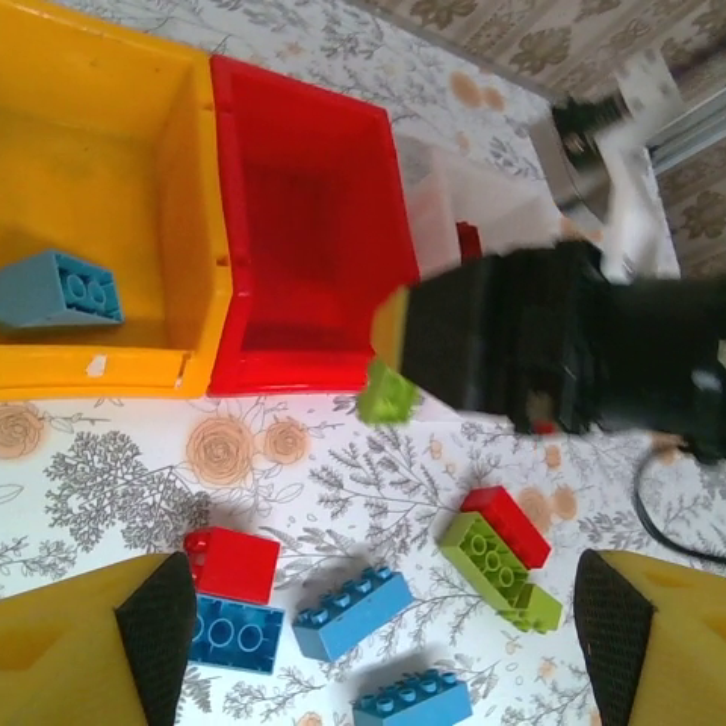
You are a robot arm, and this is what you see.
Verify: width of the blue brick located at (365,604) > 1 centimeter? Yes
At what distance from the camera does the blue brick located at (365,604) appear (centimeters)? 32.8 centimeters
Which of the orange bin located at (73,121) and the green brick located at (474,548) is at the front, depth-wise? The orange bin
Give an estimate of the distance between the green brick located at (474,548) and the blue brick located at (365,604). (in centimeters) 10.9 centimeters
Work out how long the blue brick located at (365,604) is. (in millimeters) 69 millimeters
